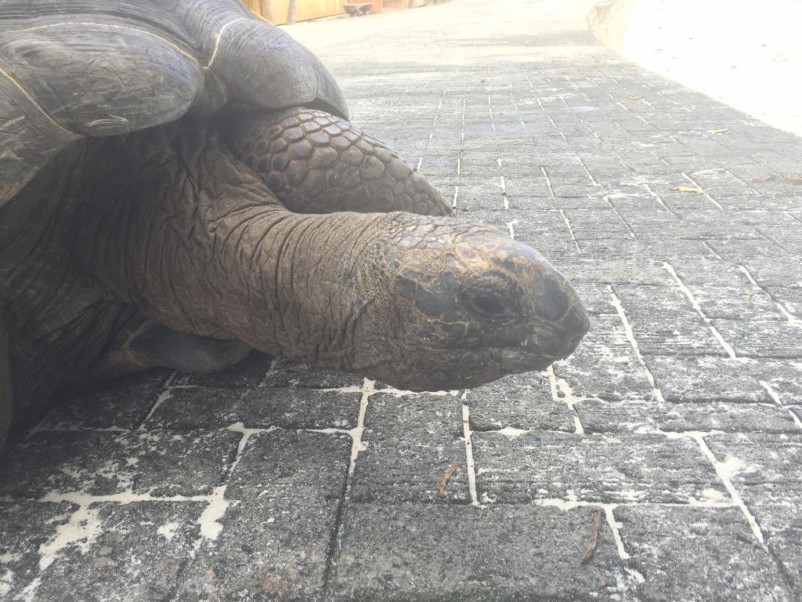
Question: gripper aperture needed for the small twig on pavement @ 593,536? (Unit: millimetres) No need to be exact. Leave out the unit.
Answer: 6

Question: How far does the camera sit from the paving stone @ 592,469? (Unit: millimetres) No need to be exact. Leave out the unit.
Answer: 749

Question: Along whichever side is longest, how long is the paving stone @ 592,469? (Unit: millimetres) No need to be exact. Leave out the unit.
Answer: 196

